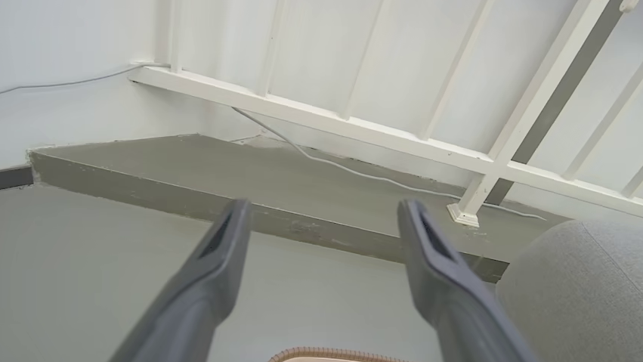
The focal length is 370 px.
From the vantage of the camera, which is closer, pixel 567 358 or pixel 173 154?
pixel 567 358

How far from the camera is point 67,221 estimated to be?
0.700m

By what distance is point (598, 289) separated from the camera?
20.49 inches

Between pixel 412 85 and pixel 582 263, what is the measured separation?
2.130 feet

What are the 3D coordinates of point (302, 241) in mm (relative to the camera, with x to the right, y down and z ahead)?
(-45, 139, 846)

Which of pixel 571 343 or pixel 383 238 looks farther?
pixel 383 238

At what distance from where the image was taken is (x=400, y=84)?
1054 mm

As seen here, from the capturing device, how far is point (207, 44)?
0.854m

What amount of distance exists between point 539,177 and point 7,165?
3.903ft

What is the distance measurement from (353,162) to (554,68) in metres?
0.543

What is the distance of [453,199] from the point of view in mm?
1096

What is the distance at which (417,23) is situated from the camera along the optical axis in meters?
0.971

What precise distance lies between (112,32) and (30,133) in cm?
25.6

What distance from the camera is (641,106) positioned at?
0.946 meters

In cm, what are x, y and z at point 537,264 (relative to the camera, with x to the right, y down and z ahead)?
(37.1, 14.3, 63.5)

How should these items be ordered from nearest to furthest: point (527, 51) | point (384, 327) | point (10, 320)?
point (10, 320), point (384, 327), point (527, 51)

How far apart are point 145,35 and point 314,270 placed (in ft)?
1.973

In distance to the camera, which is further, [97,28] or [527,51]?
[527,51]

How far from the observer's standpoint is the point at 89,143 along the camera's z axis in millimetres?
794

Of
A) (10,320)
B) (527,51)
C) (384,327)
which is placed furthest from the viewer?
(527,51)

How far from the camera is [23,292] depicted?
1.823 feet

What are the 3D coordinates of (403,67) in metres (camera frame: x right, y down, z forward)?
(0.226, -0.313, 1.032)

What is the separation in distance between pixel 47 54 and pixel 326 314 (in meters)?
0.699
